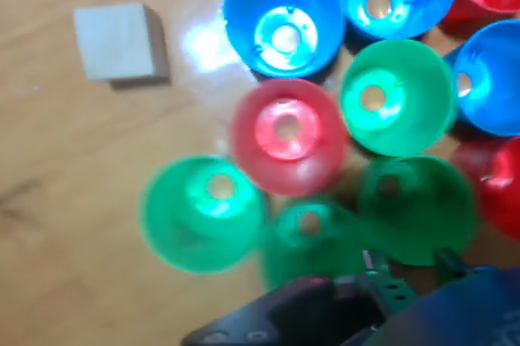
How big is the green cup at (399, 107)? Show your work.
True span ~ 7.9 cm
Opposite edges: (399, 40), (399, 155)
Apparent span = 155 - 40 = 115 px
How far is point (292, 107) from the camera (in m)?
0.418
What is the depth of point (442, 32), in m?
0.428
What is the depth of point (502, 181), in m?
0.440
